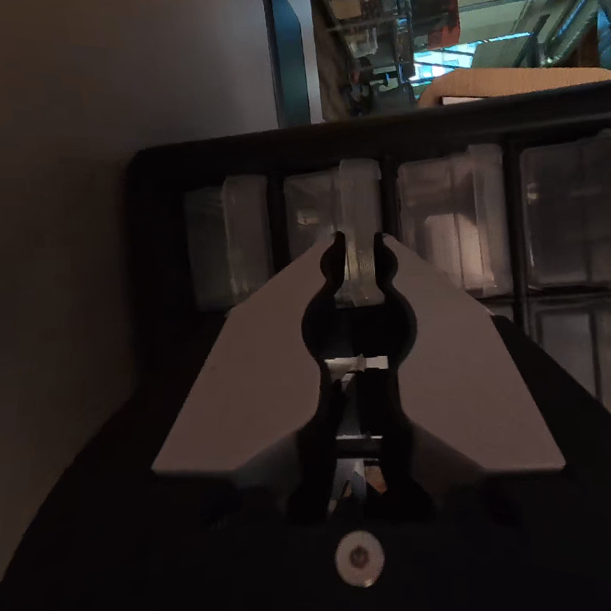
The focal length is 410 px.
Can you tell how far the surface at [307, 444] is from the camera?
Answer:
0.073 m
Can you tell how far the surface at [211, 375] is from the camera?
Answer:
0.085 m
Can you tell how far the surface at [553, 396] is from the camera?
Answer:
0.071 m
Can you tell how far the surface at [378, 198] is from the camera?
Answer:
0.155 m
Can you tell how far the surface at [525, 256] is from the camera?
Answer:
0.144 m
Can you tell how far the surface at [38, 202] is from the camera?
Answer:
0.146 m
